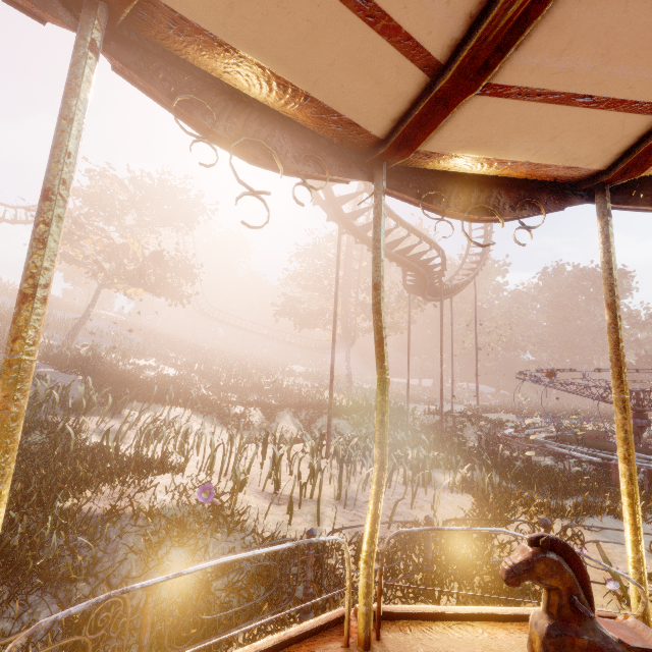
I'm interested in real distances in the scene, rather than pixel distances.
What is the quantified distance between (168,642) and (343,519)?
12.8 ft

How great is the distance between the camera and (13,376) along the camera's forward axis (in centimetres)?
127

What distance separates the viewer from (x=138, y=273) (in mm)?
23328

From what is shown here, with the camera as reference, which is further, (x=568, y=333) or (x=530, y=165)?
(x=568, y=333)

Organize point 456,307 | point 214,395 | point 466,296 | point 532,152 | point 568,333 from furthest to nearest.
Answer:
point 466,296 → point 456,307 → point 568,333 → point 214,395 → point 532,152

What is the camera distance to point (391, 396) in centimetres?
4484

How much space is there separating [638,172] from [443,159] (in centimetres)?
143

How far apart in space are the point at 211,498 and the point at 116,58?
623cm

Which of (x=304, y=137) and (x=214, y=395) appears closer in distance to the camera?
(x=304, y=137)

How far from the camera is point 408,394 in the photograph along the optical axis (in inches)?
826

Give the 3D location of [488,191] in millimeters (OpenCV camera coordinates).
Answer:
(1455, -1209, 2920)

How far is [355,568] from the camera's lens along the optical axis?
224 inches

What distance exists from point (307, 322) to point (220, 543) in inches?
1142

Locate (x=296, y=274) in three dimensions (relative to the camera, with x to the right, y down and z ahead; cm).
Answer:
(-285, -505, 3203)

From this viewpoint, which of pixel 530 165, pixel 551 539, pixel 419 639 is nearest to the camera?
pixel 551 539

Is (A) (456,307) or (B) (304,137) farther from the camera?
(A) (456,307)

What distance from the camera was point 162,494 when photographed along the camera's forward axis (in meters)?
6.21

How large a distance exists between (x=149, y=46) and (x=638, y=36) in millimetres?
2577

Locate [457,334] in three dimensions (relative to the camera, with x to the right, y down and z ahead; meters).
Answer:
(27.54, 1.81, 68.06)

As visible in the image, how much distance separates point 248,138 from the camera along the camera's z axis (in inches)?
85.9

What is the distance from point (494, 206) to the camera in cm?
290

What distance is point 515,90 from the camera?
1868 mm

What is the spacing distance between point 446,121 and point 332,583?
233 inches
